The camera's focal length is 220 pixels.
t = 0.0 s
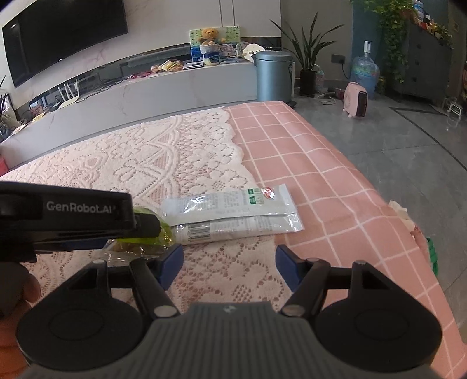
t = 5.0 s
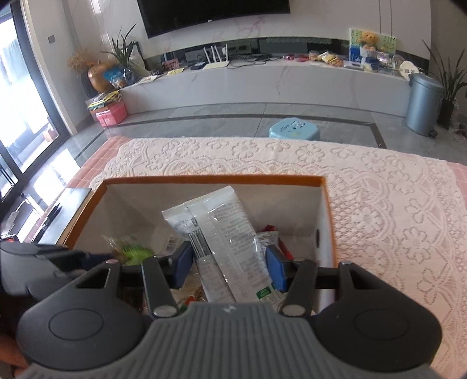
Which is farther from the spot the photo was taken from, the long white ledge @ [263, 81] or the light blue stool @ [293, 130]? the long white ledge
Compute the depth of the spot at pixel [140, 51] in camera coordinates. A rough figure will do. 64 inches
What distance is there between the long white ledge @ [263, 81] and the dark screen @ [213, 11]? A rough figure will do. 27 inches
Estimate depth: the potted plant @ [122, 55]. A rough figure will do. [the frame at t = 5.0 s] 61 inches
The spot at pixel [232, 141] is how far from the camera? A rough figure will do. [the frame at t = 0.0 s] 12 inches
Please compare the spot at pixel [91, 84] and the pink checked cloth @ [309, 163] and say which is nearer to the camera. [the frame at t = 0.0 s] the pink checked cloth @ [309, 163]
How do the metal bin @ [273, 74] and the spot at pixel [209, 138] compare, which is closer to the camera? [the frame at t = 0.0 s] the spot at pixel [209, 138]
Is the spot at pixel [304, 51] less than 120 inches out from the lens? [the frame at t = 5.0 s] yes
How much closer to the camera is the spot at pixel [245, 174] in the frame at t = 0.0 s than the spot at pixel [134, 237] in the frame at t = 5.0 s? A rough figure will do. 3 inches
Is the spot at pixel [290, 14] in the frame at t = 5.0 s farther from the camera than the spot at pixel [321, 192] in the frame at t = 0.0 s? yes
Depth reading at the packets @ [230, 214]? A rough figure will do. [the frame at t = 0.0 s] 8 inches
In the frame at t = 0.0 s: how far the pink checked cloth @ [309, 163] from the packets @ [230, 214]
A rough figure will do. 5 inches
